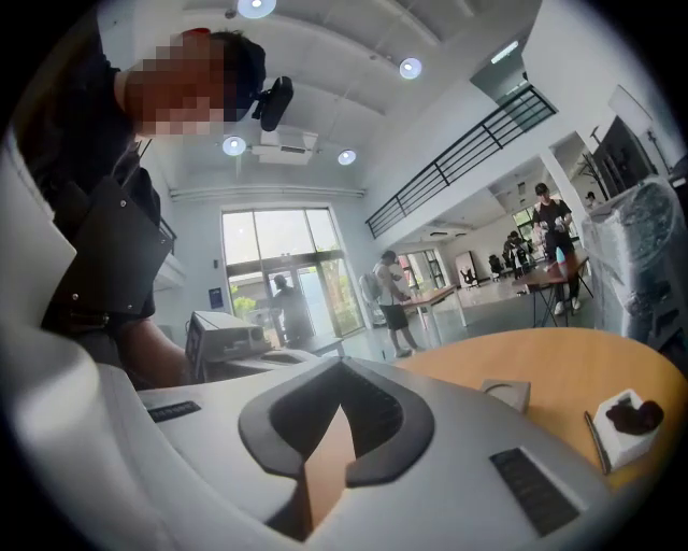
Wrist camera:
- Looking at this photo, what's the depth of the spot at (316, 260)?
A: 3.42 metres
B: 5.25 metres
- B: 5.25 metres
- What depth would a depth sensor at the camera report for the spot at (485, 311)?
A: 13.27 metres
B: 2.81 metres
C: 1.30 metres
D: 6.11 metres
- B: 2.81 metres
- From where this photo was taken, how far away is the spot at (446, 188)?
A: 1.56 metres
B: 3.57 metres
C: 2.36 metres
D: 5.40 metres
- B: 3.57 metres
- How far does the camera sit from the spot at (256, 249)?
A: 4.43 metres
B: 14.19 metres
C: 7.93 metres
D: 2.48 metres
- A: 4.43 metres
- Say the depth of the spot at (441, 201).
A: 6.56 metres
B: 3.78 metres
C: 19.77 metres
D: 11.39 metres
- B: 3.78 metres
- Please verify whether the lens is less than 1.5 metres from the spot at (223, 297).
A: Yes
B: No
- B: No
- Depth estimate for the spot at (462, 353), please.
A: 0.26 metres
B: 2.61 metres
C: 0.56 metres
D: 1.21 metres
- C: 0.56 metres
